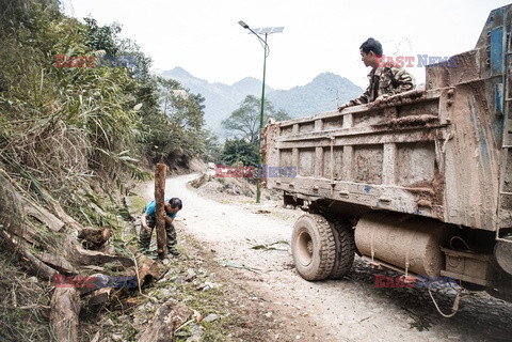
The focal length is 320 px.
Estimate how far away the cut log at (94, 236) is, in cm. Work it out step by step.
Edge pixels: (77, 237), (110, 237)
True size: about 34.4 cm
Size in the image = 110 - 77 = 33 px
Depth = focal length * true size / size in the image = 320 * 34.4 / 33 = 333.6 cm
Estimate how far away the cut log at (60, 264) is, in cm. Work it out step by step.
Edge pixels: (40, 252), (78, 272)
True size: about 38.6 cm
Size in the image = sqrt((78 - 40)^2 + (272 - 252)^2) = 43 px
Depth = focal length * true size / size in the image = 320 * 38.6 / 43 = 287.3 cm
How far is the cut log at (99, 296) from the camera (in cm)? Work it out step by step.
Edge pixels: (87, 300), (111, 292)
True size: about 23.1 cm
Size in the image = sqrt((111 - 87)^2 + (300 - 292)^2) = 25 px
Depth = focal length * true size / size in the image = 320 * 23.1 / 25 = 295.7 cm
